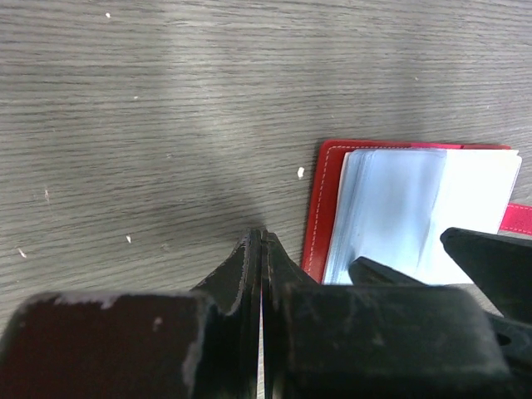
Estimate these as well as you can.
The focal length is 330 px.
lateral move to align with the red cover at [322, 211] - Right by 31 millimetres.
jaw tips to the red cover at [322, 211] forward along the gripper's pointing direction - 18 millimetres.
